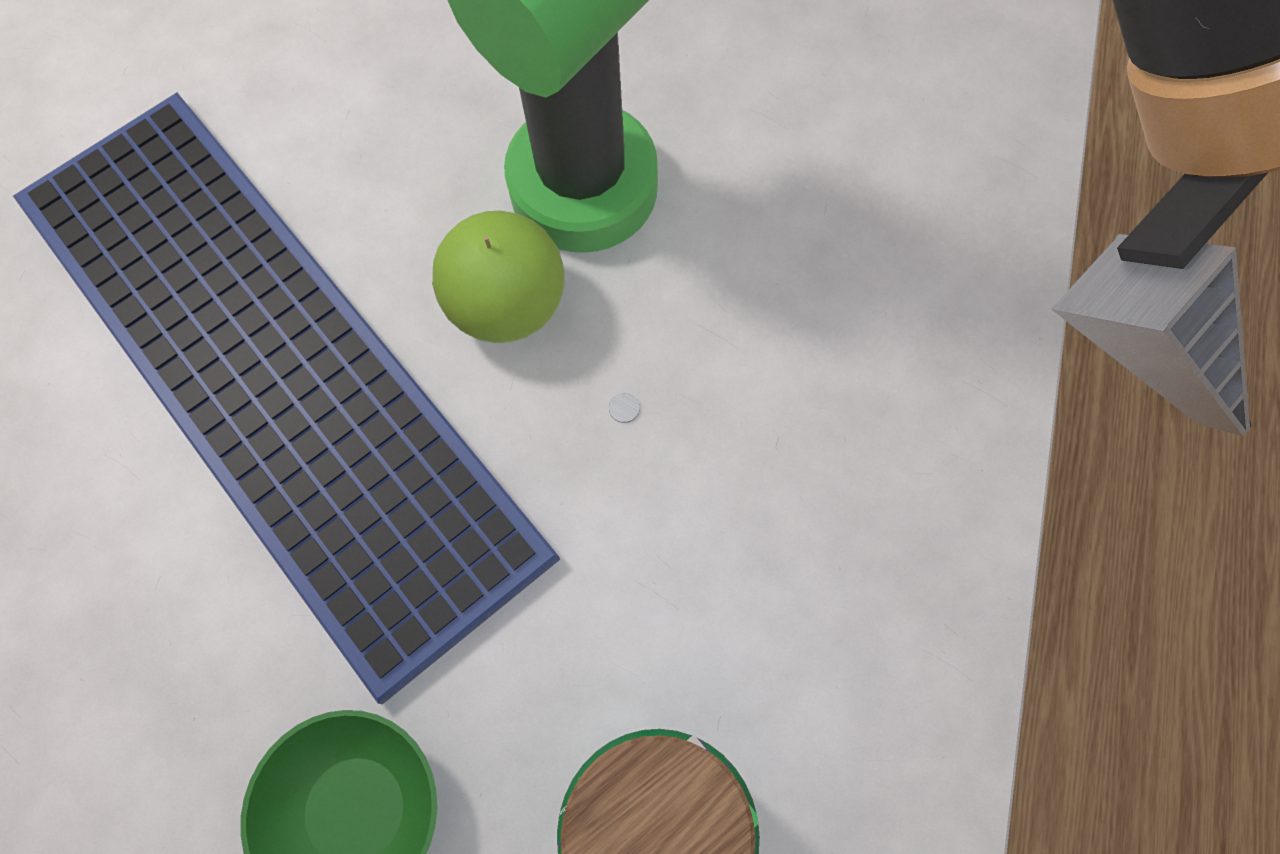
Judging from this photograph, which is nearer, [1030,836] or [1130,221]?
[1030,836]

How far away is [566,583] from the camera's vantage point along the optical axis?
1.909 feet

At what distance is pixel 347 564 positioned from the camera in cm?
57.1

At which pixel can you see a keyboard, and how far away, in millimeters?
(287,396), 607 millimeters

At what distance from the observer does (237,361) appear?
2.018 feet

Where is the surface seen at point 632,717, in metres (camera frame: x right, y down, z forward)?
(-0.004, 0.165, 0.556)

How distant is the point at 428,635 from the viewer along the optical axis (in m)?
0.557

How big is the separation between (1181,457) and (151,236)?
4.537 ft

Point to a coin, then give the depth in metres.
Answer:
(624, 408), 0.616 metres

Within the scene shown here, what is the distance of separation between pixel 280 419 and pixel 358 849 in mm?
254

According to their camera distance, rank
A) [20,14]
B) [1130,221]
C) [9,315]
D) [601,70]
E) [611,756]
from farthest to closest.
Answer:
[1130,221] > [20,14] > [9,315] > [601,70] > [611,756]

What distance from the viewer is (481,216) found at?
588 mm

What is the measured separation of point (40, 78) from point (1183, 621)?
1455 mm

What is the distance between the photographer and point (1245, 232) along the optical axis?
1.561m

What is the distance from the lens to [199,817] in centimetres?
54.3

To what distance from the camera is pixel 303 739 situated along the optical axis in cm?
53.4

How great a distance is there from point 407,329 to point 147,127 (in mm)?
239

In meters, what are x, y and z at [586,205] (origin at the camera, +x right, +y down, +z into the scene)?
(-0.034, -0.142, 0.627)

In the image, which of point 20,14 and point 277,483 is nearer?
point 277,483
